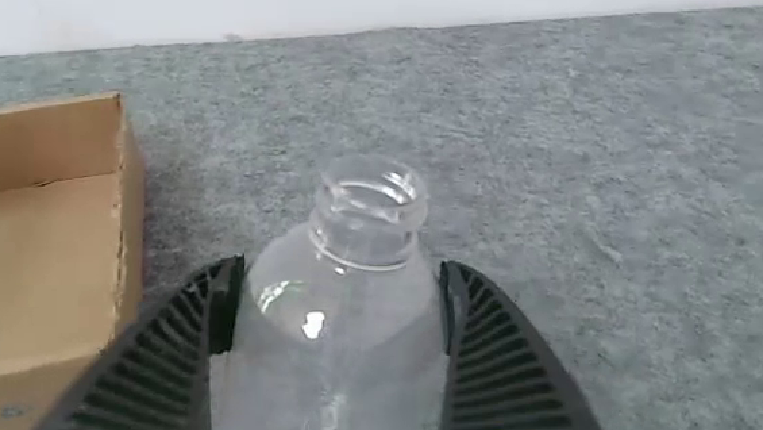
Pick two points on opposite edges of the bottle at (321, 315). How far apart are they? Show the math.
Real size ≈ 3.9 cm
Edge pixels: (238, 315), (439, 315)
Size in pixels = 439 - 238 = 201 px
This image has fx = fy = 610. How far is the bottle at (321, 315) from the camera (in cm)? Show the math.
Distance = focal length · real size / size in pixels = 610 · 3.9 / 201 = 11.8 cm
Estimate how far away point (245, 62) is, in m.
0.477
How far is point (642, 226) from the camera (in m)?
0.354
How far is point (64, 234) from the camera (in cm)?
34.9
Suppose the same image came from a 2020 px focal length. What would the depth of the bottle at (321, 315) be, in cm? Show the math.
Distance = focal length · real size / size in pixels = 2020 · 3.9 / 201 = 39.2 cm
